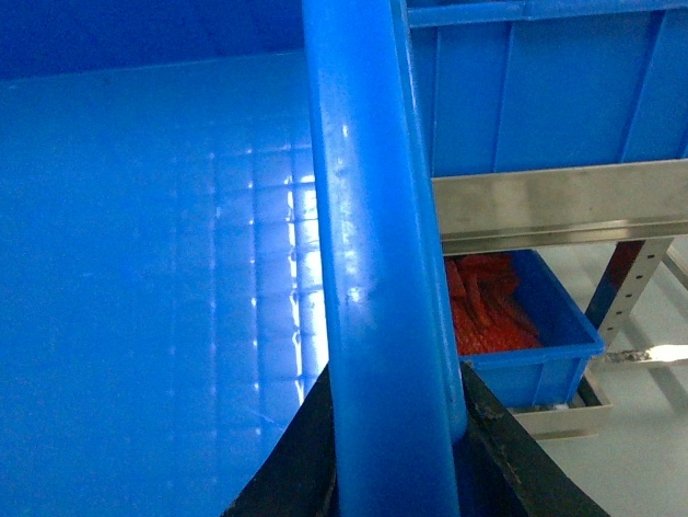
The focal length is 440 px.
Operator: Where along the depth axis is pixel (13, 161), counting from the camera? Measure in m. Answer in JSON.
Robot: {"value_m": 0.265}
Operator: Distance of pixel (454, 102) relative to pixel (13, 161)? Measure in m. Answer in JSON.
Robot: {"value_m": 0.344}
Operator: Please tell me the depth of pixel (47, 197) as seen from the camera. Measure in m. Answer in JSON.
Robot: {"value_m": 0.256}
Operator: Say whether pixel (146, 160) is located less than 0.4 m from the camera that shot this. Answer in JSON.
Robot: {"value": true}
Operator: distance pixel (47, 197) and pixel (219, 456)
Measure in m. Answer in JSON.
Robot: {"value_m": 0.179}
Operator: Checking: how far is pixel (219, 456) from my camera right now? Measure in m. Answer in JSON.
Robot: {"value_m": 0.201}
